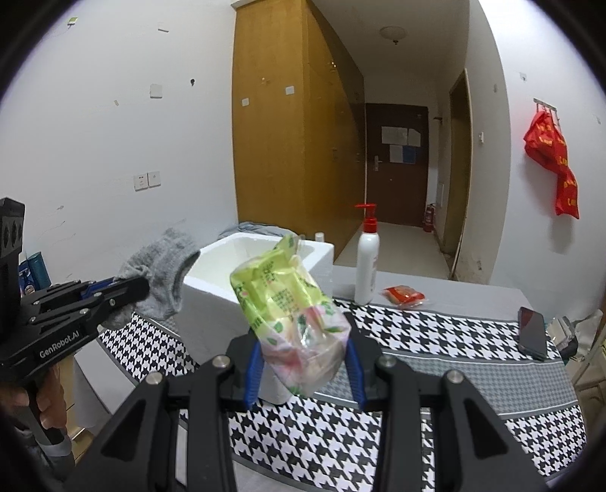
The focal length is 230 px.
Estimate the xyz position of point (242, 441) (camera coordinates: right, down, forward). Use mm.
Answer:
(-71, 216, 203)

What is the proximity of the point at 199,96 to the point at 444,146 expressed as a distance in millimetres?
3052

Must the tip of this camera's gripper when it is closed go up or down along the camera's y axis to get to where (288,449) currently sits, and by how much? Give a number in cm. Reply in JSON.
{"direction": "down", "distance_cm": 18.1}

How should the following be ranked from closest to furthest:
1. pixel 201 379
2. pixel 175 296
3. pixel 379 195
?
pixel 201 379
pixel 175 296
pixel 379 195

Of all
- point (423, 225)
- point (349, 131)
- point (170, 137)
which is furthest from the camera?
point (423, 225)

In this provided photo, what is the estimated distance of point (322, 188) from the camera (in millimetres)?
1804

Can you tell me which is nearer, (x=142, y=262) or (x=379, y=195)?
(x=142, y=262)

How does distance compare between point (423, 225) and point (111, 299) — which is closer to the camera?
point (111, 299)

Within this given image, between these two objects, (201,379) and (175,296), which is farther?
(175,296)

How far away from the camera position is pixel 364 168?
3537 millimetres

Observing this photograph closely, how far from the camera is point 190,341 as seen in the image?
0.29 meters

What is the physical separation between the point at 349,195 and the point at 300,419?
105.93 inches

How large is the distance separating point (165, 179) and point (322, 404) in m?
1.34

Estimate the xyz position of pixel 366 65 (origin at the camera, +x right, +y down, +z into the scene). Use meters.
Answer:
(0.948, -2.896, 2.507)

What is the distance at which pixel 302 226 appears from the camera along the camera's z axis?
1612mm

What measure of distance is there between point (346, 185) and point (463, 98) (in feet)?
5.64

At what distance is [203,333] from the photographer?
10.03 inches

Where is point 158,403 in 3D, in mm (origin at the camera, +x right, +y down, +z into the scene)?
(-46, 47, 53)

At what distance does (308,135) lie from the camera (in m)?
1.41

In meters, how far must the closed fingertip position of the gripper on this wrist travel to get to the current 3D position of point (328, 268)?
0.19

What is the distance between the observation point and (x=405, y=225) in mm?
3665

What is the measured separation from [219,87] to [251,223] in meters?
1.10

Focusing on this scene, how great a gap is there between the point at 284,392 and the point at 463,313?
0.39 meters

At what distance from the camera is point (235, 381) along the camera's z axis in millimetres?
71

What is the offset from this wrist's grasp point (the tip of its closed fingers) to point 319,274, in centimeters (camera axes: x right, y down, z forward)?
(1.9, -1.6, 15.7)

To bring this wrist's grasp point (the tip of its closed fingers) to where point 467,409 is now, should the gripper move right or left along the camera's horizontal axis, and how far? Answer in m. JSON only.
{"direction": "right", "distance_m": 0.052}

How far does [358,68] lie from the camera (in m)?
2.57
